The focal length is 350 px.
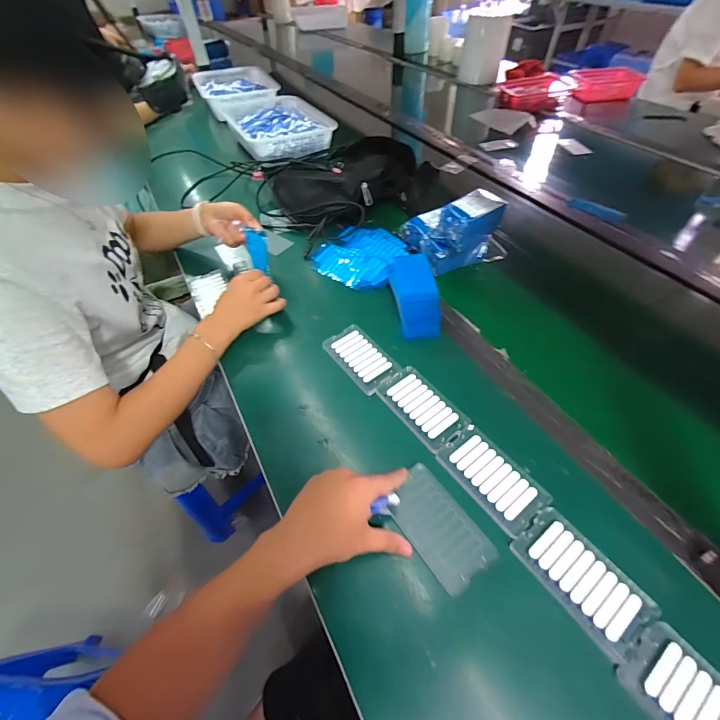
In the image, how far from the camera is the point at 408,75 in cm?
179.3

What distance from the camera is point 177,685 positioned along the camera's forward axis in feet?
0.94

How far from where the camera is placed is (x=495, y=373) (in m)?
0.52

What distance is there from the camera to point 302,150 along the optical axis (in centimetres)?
97.6

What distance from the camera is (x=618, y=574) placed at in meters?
0.35

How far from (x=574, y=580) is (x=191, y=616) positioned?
367 millimetres

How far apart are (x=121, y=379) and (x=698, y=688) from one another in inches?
30.48

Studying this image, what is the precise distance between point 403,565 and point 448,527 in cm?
6.4

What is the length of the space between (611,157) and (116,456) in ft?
7.57

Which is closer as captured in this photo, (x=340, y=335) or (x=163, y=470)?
(x=340, y=335)

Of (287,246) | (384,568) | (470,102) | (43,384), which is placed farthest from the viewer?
(470,102)

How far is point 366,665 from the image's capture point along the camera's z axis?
32.6 cm

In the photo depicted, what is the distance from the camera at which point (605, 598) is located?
13.26 inches

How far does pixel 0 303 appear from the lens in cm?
35.9

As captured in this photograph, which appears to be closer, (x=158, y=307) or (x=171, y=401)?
(x=171, y=401)

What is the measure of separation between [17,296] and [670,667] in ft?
2.38

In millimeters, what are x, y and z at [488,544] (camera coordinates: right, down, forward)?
(138, 198, 370)

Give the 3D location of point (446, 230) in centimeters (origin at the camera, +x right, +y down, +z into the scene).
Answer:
(15.2, -22.7, 60.5)

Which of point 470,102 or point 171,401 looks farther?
point 470,102

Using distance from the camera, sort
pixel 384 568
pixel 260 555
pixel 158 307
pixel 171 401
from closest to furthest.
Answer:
pixel 260 555 < pixel 384 568 < pixel 171 401 < pixel 158 307

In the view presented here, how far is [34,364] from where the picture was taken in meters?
0.40

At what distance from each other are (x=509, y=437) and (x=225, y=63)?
202.4cm

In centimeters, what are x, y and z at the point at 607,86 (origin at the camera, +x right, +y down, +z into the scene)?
(87.4, -96.4, 121.7)
